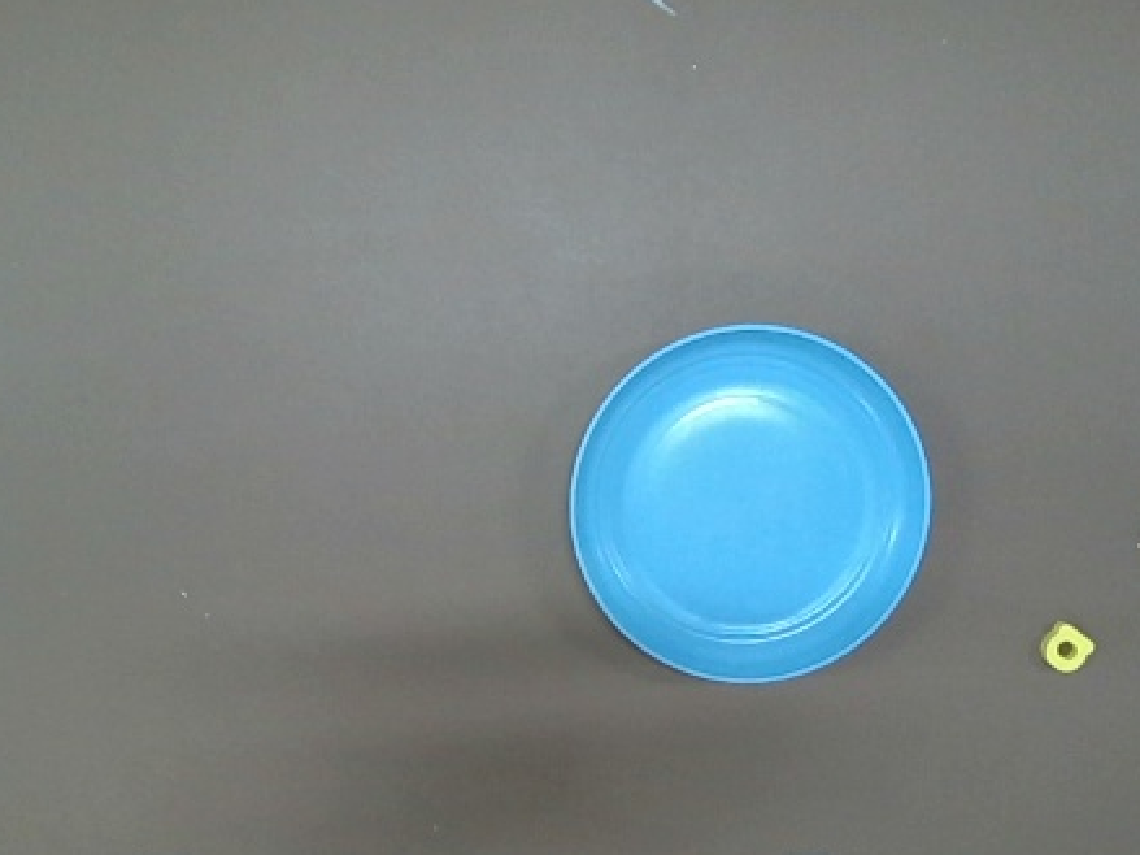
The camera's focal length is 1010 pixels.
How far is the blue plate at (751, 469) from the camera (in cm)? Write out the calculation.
Real span: about 19.7 cm
Opposite edges: (750, 326), (750, 682)
Apparent span = 682 - 326 = 356 px
Depth = focal length * real span / apparent span = 1010 * 19.7 / 356 = 55.9 cm
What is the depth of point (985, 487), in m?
0.573
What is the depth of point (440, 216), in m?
0.561
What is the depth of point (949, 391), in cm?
56.7
